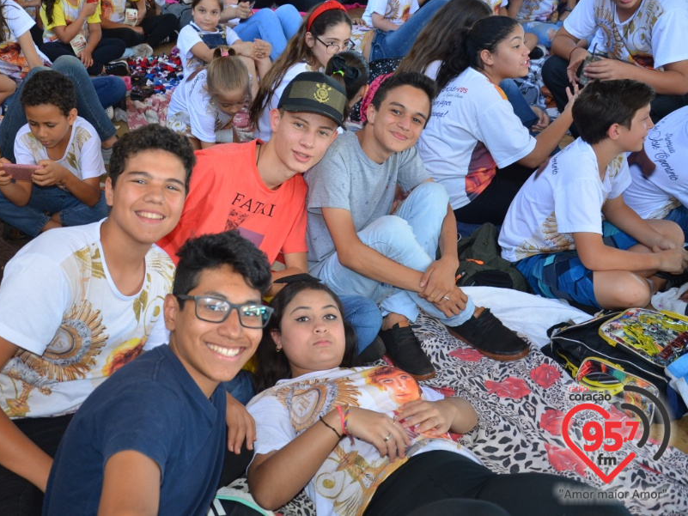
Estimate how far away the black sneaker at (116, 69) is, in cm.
521.1
